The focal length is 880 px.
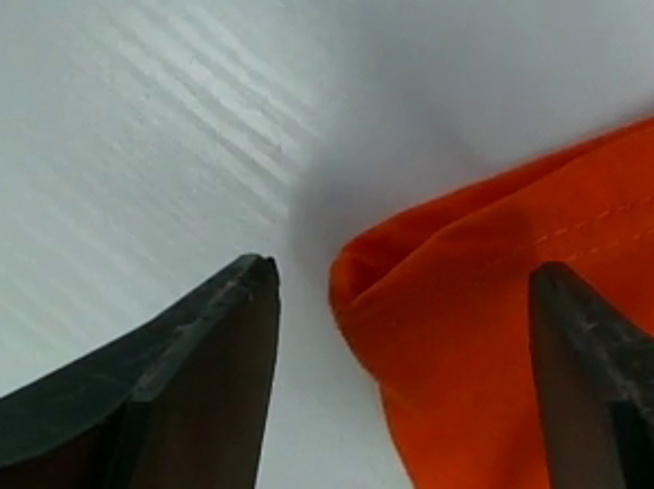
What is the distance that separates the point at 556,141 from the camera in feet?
0.491

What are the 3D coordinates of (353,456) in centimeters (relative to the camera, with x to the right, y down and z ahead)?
(0.6, 4.2, 17.8)

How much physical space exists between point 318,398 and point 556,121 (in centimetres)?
7.1

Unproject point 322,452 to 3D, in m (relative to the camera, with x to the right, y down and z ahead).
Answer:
(0.000, 0.041, 0.179)

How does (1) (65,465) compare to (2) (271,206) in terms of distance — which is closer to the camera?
(1) (65,465)

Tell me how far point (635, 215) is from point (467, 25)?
0.044 m

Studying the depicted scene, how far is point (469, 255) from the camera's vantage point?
15.4cm

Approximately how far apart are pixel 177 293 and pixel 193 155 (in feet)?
0.091

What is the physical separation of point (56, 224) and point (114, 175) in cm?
1.6

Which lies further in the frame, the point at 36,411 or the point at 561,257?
the point at 561,257

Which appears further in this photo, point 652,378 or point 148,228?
point 148,228

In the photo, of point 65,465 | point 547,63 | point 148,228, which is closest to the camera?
point 65,465

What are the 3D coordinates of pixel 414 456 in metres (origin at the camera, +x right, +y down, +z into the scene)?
(0.017, 0.041, 0.172)

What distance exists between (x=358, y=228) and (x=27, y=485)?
3.98 inches

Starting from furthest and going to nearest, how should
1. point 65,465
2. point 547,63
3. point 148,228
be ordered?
point 148,228 > point 547,63 > point 65,465

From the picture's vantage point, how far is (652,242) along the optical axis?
0.487 ft

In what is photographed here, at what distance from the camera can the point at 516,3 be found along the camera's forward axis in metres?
0.143

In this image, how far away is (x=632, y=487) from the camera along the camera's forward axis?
72 millimetres

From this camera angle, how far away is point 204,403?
0.361 ft

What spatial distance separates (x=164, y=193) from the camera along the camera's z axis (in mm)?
166

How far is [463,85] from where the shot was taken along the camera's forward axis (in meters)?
0.149

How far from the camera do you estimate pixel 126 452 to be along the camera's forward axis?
0.085m
